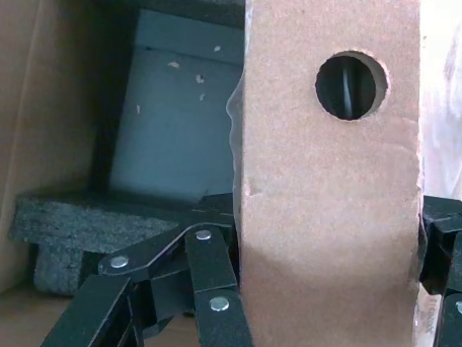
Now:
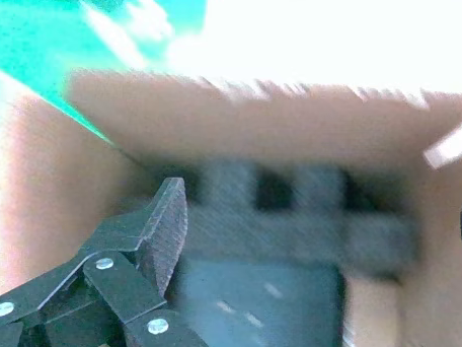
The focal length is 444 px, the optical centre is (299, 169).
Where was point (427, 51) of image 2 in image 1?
out of view
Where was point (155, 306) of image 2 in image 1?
on the gripper
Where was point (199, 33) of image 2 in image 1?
out of view
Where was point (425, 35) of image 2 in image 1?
out of view
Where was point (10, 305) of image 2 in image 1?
on the gripper
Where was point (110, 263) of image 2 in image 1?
on the gripper
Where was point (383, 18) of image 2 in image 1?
out of view
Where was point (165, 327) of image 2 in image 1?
on the gripper
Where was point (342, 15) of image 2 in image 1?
out of view
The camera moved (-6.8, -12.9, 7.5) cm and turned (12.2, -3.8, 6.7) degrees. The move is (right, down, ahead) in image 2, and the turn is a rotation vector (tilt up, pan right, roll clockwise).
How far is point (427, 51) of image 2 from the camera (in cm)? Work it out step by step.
In image 1: out of view, so can't triangulate
Depth by eye ≈ 46.1 cm
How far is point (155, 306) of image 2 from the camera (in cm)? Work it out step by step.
In image 1: it moves with the camera, so can't triangulate
Depth by eye ≈ 8.7 cm
